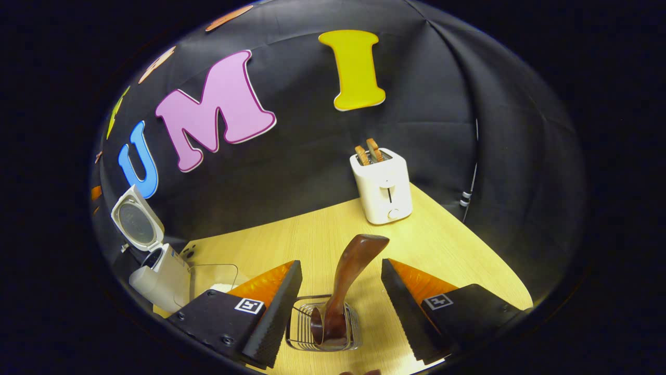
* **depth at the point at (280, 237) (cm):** 49
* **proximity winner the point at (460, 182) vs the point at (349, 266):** point at (349, 266)
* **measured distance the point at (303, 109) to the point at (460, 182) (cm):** 57
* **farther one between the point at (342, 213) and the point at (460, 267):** point at (342, 213)
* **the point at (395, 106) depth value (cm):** 42
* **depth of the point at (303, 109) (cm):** 38
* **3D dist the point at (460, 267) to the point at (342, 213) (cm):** 38
